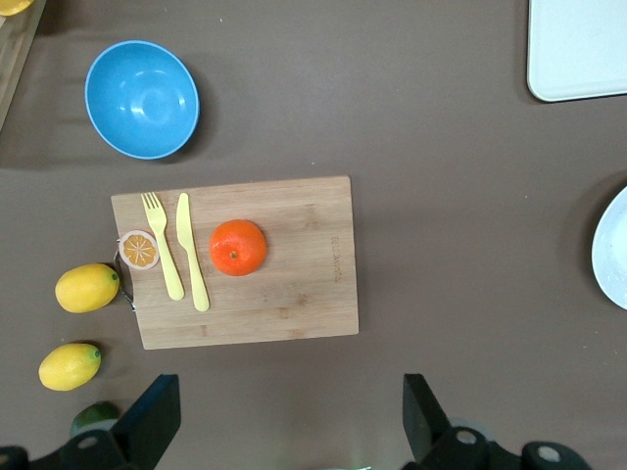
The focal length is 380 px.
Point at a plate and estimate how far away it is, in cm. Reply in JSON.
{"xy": [610, 235], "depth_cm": 54.1}
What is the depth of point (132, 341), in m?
0.587
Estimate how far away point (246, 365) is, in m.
0.599
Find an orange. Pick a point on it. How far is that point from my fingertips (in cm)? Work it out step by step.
Where the fingertips would meet: pixel (292, 382), depth ~ 16.4 cm
Orange: pixel (238, 249), depth ~ 48.1 cm
Forward = object depth - fingertip depth = 48.1 - 16.4 = 31.7 cm
Right of the fingertips ~ -8.8 cm
Down from the fingertips ~ -5.0 cm
Total distance = sqrt(forward**2 + right**2 + down**2) = sqrt(31.7**2 + (-8.8)**2 + (-5.0)**2) = 33.3 cm
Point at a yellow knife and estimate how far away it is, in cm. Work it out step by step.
Location: (183, 217)
Edge pixels: (179, 199), (201, 311)
Size in the image = sqrt((201 - 179)**2 + (311 - 199)**2) = 114 px
True size ~ 16.6 cm
Distance from the camera = focal length * true size / size in the image = 380 * 16.6 / 114 = 55.3 cm
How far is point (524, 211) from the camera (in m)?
0.543
